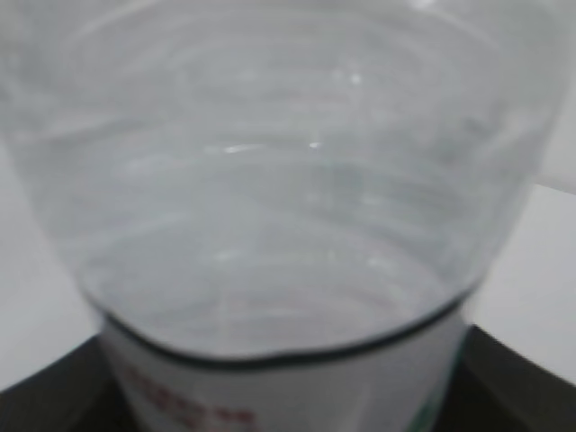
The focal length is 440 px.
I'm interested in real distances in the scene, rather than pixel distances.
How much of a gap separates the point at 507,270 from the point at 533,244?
43mm

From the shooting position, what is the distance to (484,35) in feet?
1.24

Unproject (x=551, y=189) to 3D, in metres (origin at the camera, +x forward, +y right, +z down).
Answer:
(0.398, 0.234, -0.009)

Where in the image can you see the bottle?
(280, 180)

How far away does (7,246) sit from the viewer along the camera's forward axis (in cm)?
31.3

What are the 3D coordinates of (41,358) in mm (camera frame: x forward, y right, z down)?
(242, -135, 86)

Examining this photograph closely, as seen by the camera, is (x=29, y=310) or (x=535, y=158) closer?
(x=29, y=310)

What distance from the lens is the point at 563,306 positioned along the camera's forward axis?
0.29 m

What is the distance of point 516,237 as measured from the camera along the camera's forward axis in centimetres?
34.1

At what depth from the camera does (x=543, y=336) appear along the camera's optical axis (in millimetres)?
267

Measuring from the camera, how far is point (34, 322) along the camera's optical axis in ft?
0.85

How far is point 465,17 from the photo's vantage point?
1.247ft

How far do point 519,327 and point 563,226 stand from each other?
0.13m

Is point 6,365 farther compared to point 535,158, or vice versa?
point 535,158

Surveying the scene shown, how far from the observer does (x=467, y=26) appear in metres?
0.38

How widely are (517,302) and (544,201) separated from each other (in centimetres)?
13.5

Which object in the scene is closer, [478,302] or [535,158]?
[478,302]
